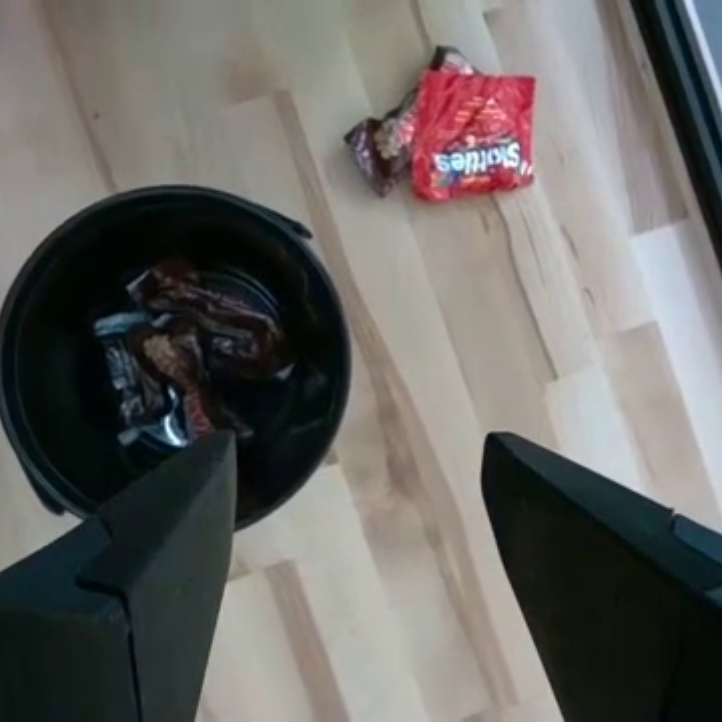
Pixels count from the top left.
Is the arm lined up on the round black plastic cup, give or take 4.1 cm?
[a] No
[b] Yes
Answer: a
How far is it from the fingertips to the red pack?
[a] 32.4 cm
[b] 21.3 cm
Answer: a
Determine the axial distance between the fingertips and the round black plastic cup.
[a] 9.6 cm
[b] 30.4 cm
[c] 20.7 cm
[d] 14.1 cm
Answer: c
